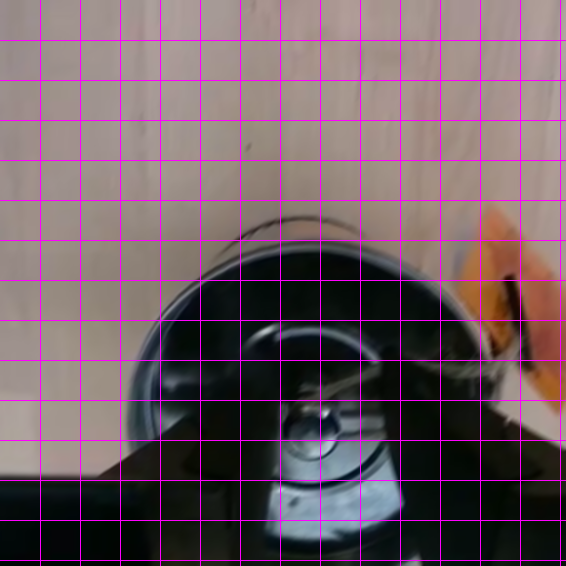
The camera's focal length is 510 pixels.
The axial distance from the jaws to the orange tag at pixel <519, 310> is 6.7cm.
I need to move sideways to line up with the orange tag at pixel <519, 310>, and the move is 7.2cm to the right.
